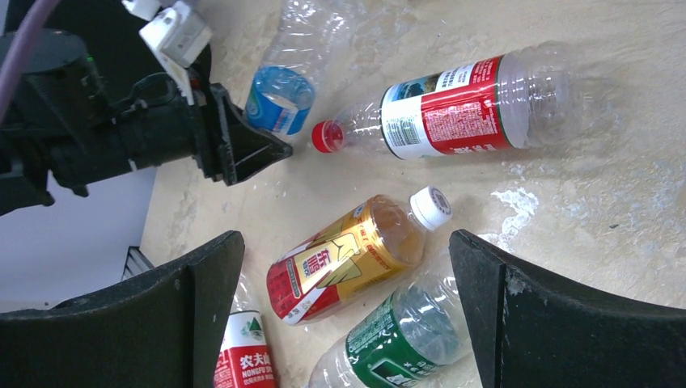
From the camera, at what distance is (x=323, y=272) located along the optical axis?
0.286 m

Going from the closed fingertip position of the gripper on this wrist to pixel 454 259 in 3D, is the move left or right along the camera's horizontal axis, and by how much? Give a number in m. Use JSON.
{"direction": "right", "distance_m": 0.045}

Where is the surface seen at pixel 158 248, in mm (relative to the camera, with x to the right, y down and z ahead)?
(-393, 102, 712)

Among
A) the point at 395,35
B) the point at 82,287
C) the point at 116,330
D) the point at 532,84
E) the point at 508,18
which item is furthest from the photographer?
the point at 82,287

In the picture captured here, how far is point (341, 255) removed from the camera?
27.5 cm

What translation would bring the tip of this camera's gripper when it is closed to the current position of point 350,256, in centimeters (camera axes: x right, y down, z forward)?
(0.2, 2.9, 12.1)

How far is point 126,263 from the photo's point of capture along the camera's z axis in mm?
810

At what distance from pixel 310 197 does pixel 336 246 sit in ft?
0.458

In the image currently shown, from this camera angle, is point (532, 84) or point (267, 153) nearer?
point (532, 84)

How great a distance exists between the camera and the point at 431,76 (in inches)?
9.96

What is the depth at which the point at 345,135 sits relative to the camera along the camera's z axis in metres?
0.318

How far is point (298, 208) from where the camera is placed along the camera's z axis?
42.2 centimetres

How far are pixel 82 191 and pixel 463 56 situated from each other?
1.140ft

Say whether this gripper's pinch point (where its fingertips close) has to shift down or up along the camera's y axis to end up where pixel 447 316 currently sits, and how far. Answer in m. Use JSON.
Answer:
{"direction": "down", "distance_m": 0.058}

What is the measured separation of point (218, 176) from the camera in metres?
0.345

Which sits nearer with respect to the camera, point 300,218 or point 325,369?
point 325,369

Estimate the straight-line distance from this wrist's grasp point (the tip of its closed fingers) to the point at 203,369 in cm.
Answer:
7.1

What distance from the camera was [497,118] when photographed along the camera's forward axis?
0.705 ft

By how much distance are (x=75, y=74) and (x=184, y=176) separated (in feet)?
1.501

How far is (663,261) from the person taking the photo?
7.69 inches

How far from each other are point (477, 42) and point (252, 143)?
227 millimetres

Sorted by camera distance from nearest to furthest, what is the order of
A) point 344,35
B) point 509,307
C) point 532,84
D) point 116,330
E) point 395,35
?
point 116,330, point 509,307, point 532,84, point 395,35, point 344,35

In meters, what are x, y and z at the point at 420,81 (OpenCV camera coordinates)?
(0.052, -0.087, 0.258)

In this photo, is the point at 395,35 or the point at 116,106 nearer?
the point at 116,106

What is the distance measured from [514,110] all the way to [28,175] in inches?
13.60

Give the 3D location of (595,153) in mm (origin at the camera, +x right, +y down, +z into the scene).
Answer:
(160, -29, 224)

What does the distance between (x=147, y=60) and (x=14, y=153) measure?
0.386m
